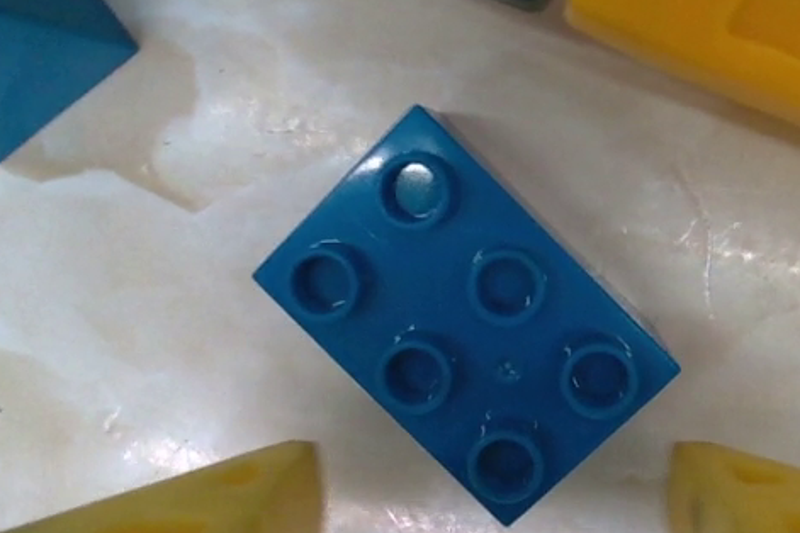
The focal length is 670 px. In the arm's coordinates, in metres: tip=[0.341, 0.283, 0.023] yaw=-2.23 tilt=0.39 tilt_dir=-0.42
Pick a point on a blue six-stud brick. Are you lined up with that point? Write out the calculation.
Blue six-stud brick: pixel (466, 335)
Spot straight below the gripper: (495, 475)
Offset right in the picture ≈ -0.003 m
Offset up in the picture ≈ 0.022 m
Picture right, in the arm's axes = (cos(yaw), sin(yaw)) = (cos(-2.23), sin(-2.23)) = (-0.612, -0.790)
Picture up, in the arm's axes = (-sin(yaw), cos(yaw)) = (0.790, -0.612)
Move = offset right × picture right + offset up × picture up = -0.003 × (-0.612, -0.790) + 0.022 × (0.790, -0.612) = (0.019, -0.011) m
Goal = tip + move = (0.341, 0.283) + (0.019, -0.011) = (0.360, 0.272) m
Distance to move = √(0.019² + (-0.011)²) = 0.022 m
Lined up (within 0.02 m)? 0.022 ≥ 0.02, so no
